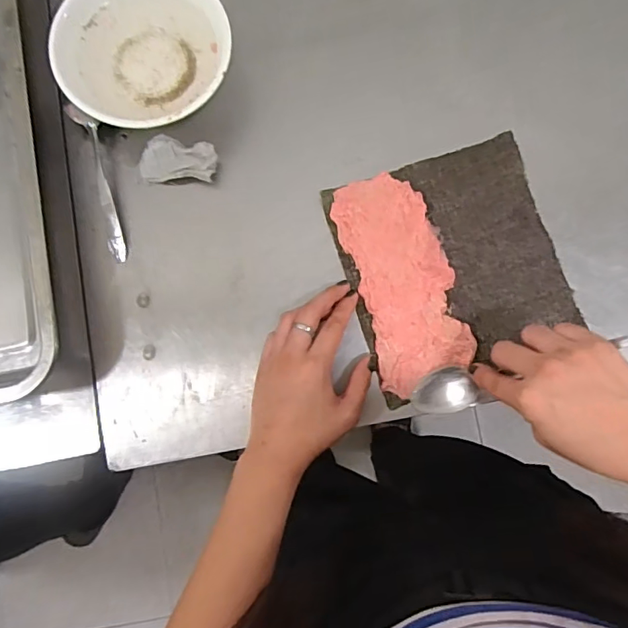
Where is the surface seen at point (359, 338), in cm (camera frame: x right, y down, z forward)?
(4.0, 2.1, 42.5)

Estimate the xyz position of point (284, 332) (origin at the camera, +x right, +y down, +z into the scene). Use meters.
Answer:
(-0.023, 0.015, 0.400)

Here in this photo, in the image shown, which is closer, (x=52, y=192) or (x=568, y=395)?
(x=568, y=395)

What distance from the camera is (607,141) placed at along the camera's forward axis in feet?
1.409

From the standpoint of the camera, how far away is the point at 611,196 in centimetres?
42.8

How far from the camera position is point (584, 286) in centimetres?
41.6

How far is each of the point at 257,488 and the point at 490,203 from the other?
0.997ft

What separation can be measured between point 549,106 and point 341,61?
19.6 centimetres

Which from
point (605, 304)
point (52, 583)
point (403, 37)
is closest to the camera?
point (605, 304)

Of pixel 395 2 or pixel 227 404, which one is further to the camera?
pixel 395 2

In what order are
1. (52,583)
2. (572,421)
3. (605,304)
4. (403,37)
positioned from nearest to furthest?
(572,421) < (605,304) < (403,37) < (52,583)

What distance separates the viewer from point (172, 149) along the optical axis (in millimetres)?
445

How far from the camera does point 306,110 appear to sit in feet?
1.503

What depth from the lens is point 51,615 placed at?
127.4 cm

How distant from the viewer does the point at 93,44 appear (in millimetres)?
435

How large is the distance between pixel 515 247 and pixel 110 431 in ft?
1.241

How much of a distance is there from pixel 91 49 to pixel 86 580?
4.302 ft

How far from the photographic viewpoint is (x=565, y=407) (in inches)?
11.50

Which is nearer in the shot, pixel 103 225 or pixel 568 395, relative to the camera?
pixel 568 395

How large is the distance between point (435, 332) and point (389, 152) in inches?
6.79

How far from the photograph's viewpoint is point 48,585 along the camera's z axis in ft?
4.089

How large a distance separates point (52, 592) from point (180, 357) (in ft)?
3.865

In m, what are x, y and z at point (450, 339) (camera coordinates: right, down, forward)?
(0.114, 0.022, 0.405)
